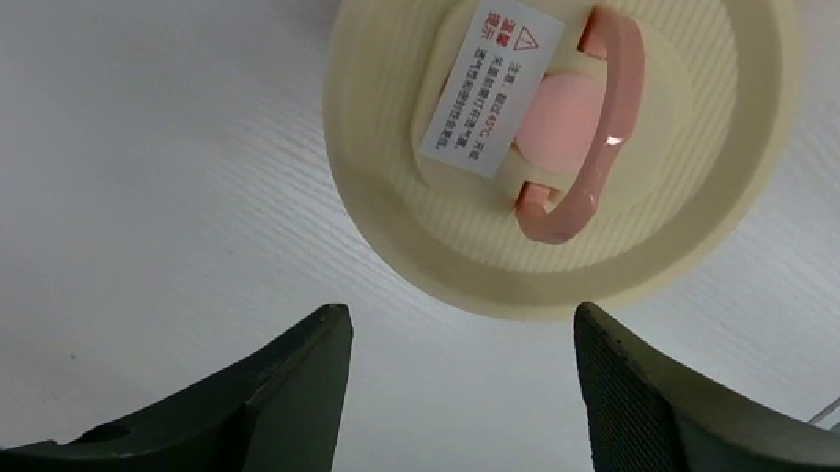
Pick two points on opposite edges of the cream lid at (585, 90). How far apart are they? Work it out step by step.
Physical size ~ 11.3 cm
Endpoints: (326, 90), (796, 90)
Size in the image = 796 - 326 = 470 px
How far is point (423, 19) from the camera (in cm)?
13.7
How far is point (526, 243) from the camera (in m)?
0.165
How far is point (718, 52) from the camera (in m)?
0.144
